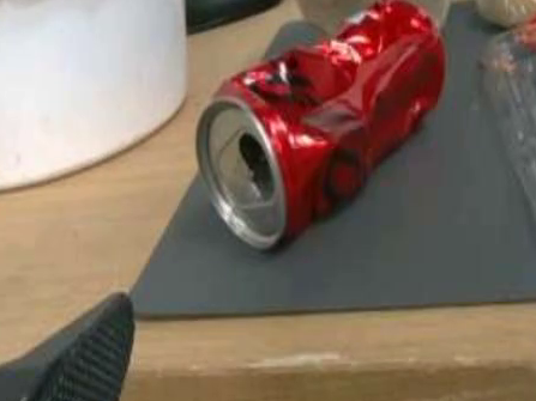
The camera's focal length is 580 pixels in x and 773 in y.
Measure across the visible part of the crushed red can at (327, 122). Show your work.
True size ≈ 14.0 cm
Edges: (207, 185), (444, 62)
Size in pixels = sqrt((444 - 207)^2 + (185 - 62)^2) = 267 px
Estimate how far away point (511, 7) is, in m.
0.442
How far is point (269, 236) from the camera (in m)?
0.261
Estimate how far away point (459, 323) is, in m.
0.217
